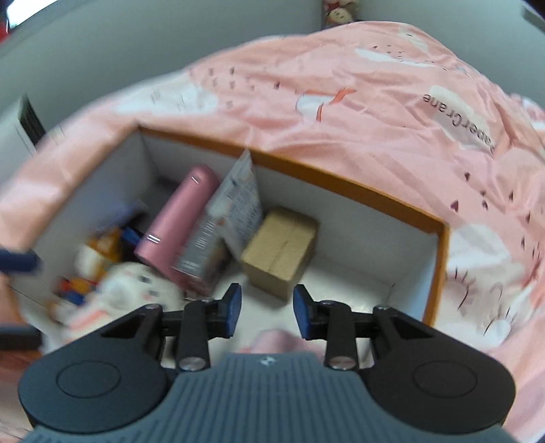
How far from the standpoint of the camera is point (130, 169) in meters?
0.233

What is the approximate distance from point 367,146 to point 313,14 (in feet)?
7.191

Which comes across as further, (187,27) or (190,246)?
(187,27)

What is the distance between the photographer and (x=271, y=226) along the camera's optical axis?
202mm

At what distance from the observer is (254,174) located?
192 mm

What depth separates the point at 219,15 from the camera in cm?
108.0

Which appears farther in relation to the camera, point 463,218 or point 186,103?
point 186,103

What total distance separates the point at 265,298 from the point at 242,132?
0.682 feet

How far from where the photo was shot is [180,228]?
0.197 m

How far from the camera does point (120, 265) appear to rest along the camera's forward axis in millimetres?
187

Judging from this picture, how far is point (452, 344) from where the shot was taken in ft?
0.177

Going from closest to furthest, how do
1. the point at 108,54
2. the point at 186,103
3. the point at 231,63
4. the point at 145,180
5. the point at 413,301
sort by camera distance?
the point at 413,301, the point at 145,180, the point at 186,103, the point at 231,63, the point at 108,54

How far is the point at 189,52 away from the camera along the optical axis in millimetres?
1133

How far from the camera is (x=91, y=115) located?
0.309 meters

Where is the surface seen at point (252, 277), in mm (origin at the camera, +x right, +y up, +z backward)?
(-14, -39, -210)

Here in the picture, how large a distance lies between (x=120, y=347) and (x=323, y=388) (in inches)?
2.14

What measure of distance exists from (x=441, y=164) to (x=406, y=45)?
0.698 meters

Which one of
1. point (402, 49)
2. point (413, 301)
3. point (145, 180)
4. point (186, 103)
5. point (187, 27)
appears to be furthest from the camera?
point (187, 27)

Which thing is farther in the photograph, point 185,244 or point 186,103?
point 186,103

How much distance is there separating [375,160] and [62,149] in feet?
1.226

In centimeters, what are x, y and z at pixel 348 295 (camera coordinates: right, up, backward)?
(7.2, -5.9, -21.9)

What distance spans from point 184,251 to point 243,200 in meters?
0.062

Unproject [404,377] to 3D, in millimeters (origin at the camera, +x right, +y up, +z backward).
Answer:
(32, -34, -46)
